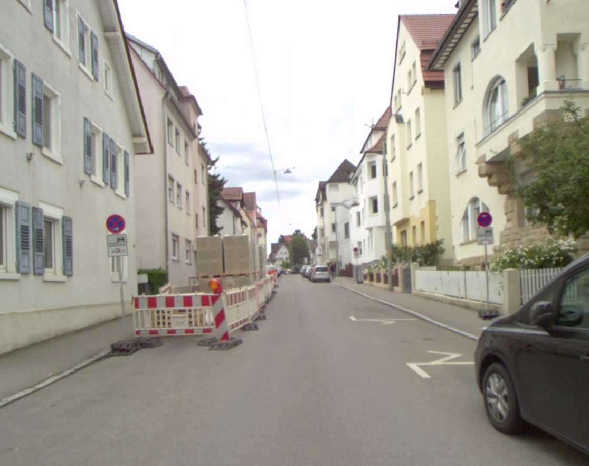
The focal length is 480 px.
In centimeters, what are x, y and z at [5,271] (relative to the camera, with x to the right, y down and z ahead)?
(-589, 80, 980)

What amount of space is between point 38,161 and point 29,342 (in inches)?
163

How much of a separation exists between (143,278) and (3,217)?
9.50 m

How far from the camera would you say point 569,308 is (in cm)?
351

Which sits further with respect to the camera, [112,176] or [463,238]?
[463,238]

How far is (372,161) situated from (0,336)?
126 feet

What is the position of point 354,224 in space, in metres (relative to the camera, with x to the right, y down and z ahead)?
(6.47, -0.75, 51.98)

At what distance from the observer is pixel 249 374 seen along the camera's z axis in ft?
25.1

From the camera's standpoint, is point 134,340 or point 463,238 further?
point 463,238

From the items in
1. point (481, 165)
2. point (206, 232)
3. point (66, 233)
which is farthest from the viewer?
point (206, 232)

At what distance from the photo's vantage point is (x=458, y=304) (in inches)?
646

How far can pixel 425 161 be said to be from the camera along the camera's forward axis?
2781 centimetres

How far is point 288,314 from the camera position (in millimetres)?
16884

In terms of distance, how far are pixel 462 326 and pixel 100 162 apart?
11.6 metres

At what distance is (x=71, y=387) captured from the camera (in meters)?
7.50

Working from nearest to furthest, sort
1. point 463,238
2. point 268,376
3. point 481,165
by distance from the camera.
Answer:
point 268,376, point 481,165, point 463,238

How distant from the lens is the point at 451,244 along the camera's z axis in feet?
86.8

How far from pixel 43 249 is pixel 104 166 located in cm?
399

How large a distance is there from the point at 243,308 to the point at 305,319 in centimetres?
322

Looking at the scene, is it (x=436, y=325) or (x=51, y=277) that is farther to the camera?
(x=436, y=325)

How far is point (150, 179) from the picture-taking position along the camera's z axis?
22.4 m

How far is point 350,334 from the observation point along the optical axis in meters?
11.5

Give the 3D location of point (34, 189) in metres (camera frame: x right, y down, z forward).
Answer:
(-5.85, -0.93, 10.97)
